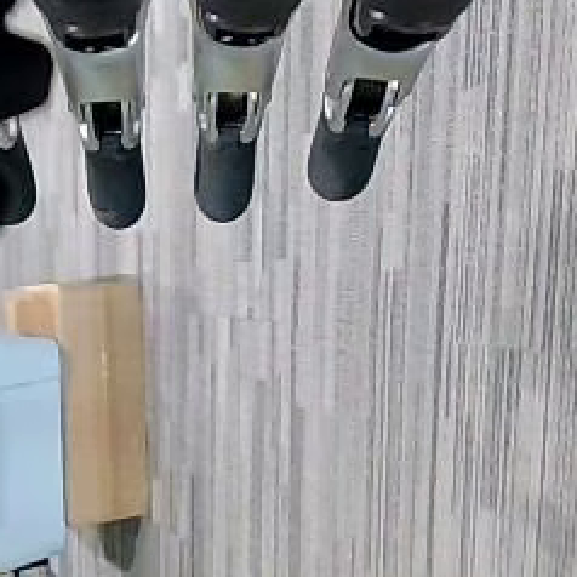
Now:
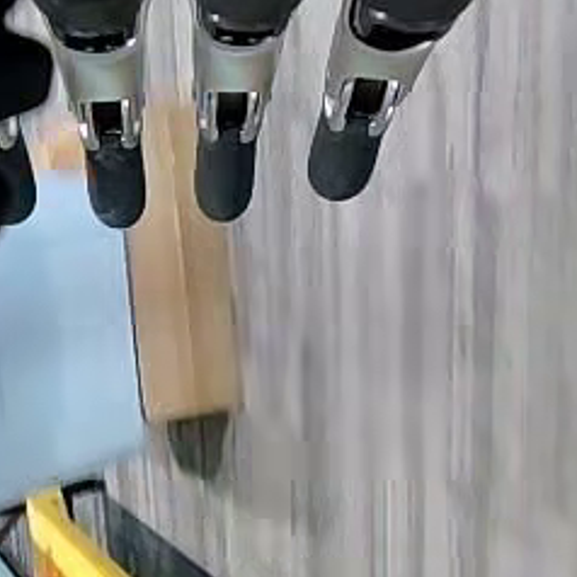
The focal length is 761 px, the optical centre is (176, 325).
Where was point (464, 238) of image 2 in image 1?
[283, 420]
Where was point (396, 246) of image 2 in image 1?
[247, 413]
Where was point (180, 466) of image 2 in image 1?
[105, 554]
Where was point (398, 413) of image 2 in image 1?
[246, 537]
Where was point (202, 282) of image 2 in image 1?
[121, 412]
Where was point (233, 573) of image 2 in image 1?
out of view
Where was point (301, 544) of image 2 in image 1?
out of view
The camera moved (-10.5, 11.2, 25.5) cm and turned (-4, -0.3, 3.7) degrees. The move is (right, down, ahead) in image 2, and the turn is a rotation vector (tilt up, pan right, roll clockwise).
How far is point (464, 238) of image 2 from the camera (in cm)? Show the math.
In image 1: (283, 420)
Lens distortion: small
Corrected for the turn = (283, 420) rotated by (4, 0.3, -3.7) degrees = (291, 359)
Disparity in x = 291 - 464 = -173 px
Pixels from centre = 291 - 176 = 115 px
Depth = (focal length * move right - pixels from centre * move ahead) / disparity = (761 * (-10.5) - 115 * 25.5) / (-173) = (-7990.5 - 2932.5) / (-173) = -10923 / (-173) = 63.1 cm
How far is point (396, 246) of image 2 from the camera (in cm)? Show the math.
In image 1: (247, 413)
Lens distortion: small
Corrected for the turn = (247, 413) rotated by (4, 0.3, -3.7) degrees = (254, 355)
Disparity in x = 254 - 396 = -142 px
Pixels from centre = 254 - 176 = 78 px
Depth = (focal length * move right - pixels from centre * move ahead) / disparity = (761 * (-10.5) - 78 * 25.5) / (-142) = (-7990.5 - 1989) / (-142) = -9979.5 / (-142) = 70.3 cm
